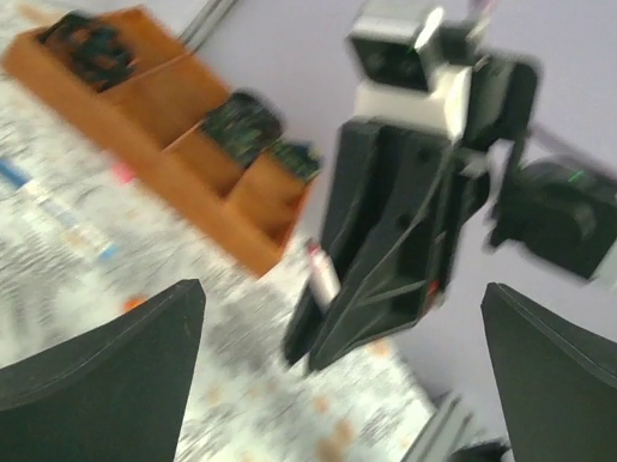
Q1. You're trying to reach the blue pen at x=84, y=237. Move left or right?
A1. left

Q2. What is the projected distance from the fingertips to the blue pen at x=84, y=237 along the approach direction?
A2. around 8 inches

